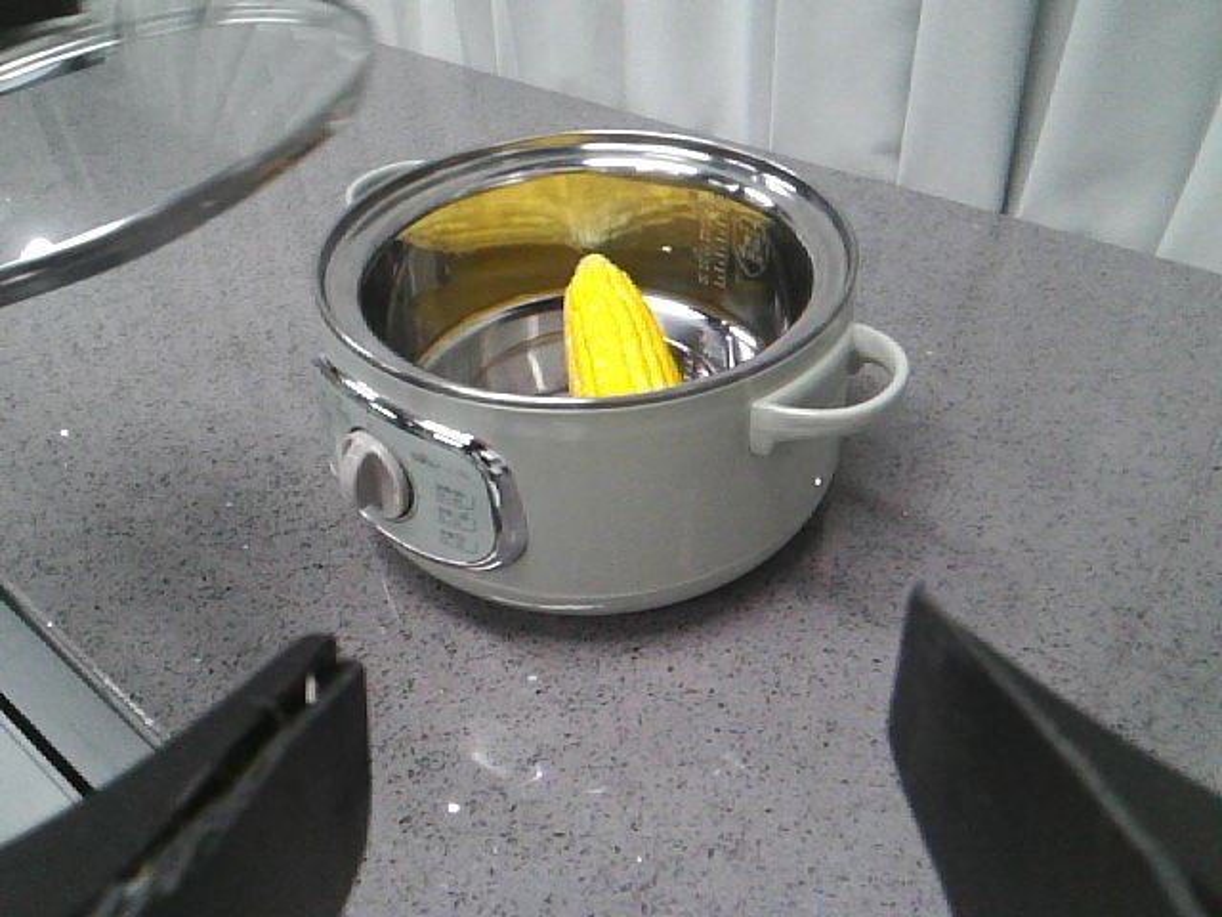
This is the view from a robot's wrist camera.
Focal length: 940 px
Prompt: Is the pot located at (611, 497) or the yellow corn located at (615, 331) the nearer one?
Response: Going with the pot.

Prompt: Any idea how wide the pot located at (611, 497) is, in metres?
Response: That'd be about 0.227 m.

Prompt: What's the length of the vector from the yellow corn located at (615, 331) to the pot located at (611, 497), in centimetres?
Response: They're about 10.9 cm apart.

